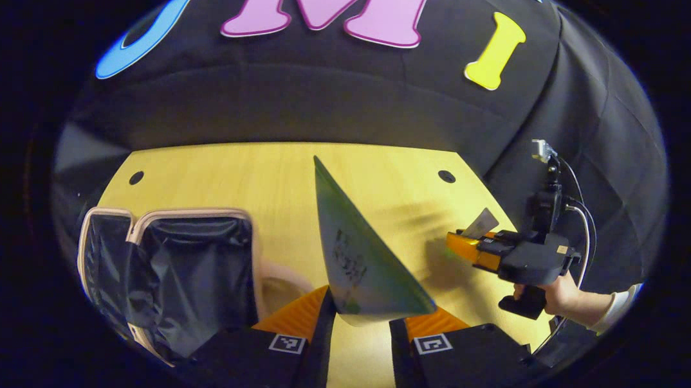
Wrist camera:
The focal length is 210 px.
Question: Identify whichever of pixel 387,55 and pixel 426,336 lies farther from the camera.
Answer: Pixel 387,55

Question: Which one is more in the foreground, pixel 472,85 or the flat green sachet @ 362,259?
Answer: The flat green sachet @ 362,259

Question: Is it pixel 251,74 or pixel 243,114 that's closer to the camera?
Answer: Pixel 251,74

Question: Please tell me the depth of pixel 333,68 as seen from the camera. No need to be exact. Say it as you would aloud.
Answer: Three hundred ten millimetres

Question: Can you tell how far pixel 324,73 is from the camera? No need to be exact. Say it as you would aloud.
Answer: Three hundred eighteen millimetres

